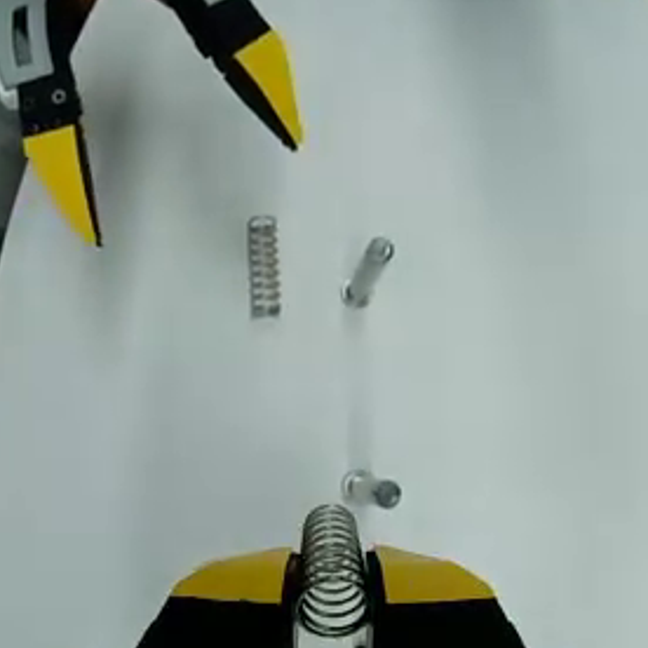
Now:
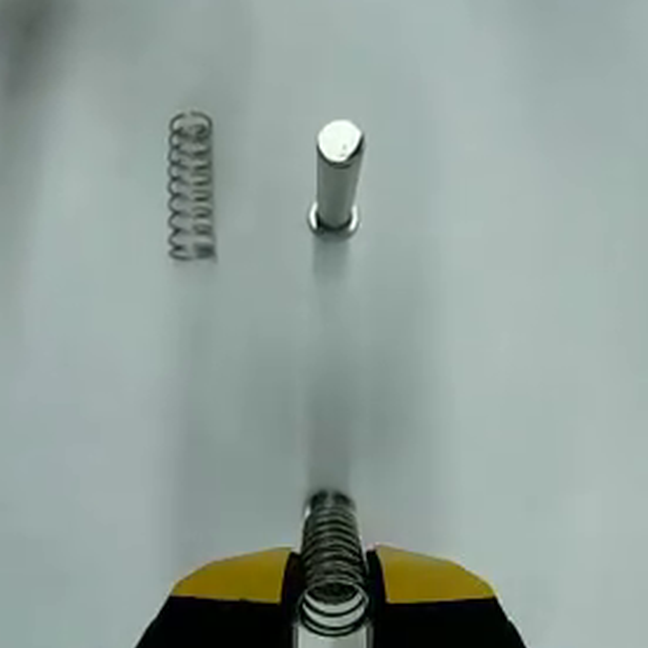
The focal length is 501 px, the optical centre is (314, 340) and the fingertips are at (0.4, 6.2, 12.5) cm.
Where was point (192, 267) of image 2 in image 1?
[263, 322]
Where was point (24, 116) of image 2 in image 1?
[119, 199]
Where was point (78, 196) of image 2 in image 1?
[177, 266]
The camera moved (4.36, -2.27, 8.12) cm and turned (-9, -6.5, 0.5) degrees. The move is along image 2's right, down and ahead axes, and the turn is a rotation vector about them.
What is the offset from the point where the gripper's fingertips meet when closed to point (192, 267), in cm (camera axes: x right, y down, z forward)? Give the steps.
Same point in image 1: (263, 322)
Lens distortion: small
Corrected for the turn = (263, 322) rotated by (9, 6.5, -0.5) degrees = (319, 243)
Parallax in x = 319 - 192 = 127 px
Pixels from centre = 319 - 314 = 5 px
Depth = (focal length * move right - pixels from centre * move ahead) / parallax = (501 * 4.36 - 5 * 8.12) / 127 = (2184.36 - 40.6) / 127 = 2143.76 / 127 = 16.9 cm
Right of the camera: about -4.2 cm
Down from the camera: about -2.6 cm
From the fingertips = (right, down, depth) - fingertips = (-4.2, -2.6, 16.9) - (0.4, 6.2, 12.5) = (-4.6, -8.8, 4.4) cm
Would the fingertips close on that exact spot? no
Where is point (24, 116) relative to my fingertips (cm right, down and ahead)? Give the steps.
Same point in image 1: (119, 199)
Lens distortion: too large to triangulate
Estimated depth: about 17.0 cm
Right of the camera: about -12.2 cm
Down from the camera: about -9.5 cm
From the fingertips = (right, down, depth) - fingertips = (-12.2, -9.5, 17.0) - (0.4, 6.2, 12.5) = (-12.6, -15.7, 4.5) cm
Would the fingertips close on that exact spot? no
